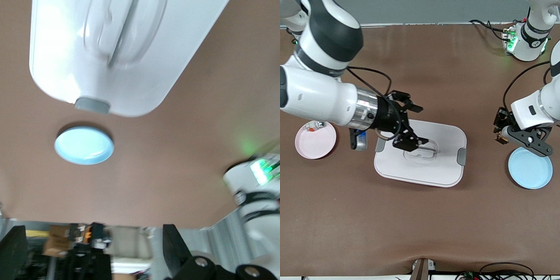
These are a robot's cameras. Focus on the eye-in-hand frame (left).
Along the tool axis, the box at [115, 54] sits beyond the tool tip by 21 cm.
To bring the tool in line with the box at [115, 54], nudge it right.
